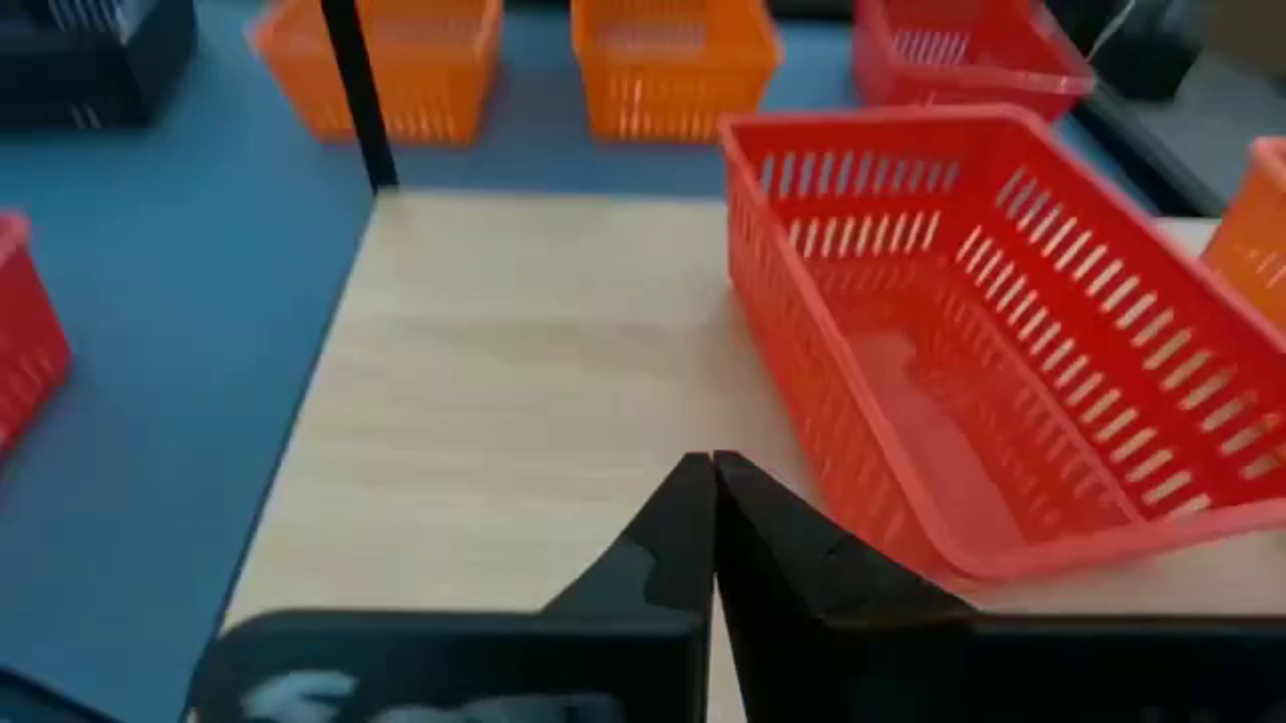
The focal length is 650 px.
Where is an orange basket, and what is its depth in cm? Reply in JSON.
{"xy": [680, 57], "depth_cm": 34.1}
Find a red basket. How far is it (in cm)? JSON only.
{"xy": [33, 342], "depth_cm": 22.4}
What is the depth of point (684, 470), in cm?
9.6
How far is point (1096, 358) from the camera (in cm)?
21.9
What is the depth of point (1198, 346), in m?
0.187
